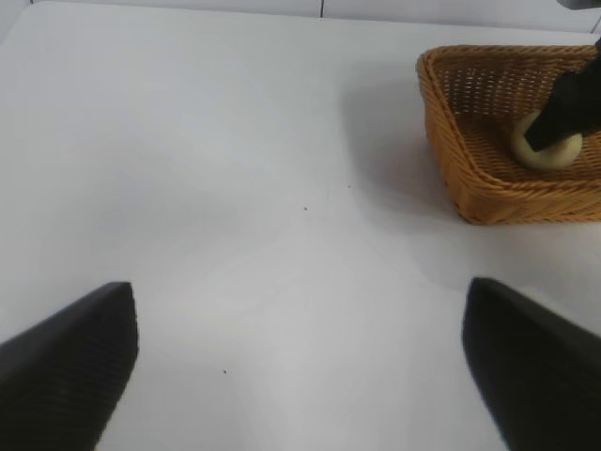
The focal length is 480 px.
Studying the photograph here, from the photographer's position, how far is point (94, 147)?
1.590ft

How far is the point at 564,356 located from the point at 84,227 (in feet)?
1.372

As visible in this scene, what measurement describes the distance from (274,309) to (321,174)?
6.10 inches

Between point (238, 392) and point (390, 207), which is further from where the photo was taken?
point (390, 207)

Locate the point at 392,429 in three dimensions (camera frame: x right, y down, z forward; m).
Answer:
(0.061, 0.154, 0.346)

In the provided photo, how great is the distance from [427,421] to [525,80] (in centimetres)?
35.5

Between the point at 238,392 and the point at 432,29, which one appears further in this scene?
the point at 432,29

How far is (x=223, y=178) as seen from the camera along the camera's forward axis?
1.550 feet

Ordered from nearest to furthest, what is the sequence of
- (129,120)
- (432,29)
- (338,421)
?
(338,421) < (129,120) < (432,29)

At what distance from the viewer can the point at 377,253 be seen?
17.07 inches

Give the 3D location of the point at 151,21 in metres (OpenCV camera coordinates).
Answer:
(-0.197, -0.244, 0.620)

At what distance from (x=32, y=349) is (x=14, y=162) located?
45.1cm

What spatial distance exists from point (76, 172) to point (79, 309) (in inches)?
15.97

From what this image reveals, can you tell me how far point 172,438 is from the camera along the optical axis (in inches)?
13.05

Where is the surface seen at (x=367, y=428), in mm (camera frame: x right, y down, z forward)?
(43, 153, 345)

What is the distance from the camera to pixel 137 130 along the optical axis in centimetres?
50.4

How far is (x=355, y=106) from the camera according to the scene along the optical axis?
553 millimetres

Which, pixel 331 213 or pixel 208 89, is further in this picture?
pixel 208 89

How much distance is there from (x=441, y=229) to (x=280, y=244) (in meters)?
0.152

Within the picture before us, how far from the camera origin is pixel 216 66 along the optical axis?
22.70 inches

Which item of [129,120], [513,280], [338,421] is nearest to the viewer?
[338,421]

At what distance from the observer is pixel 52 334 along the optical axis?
3.55 inches

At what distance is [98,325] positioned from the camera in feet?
0.335
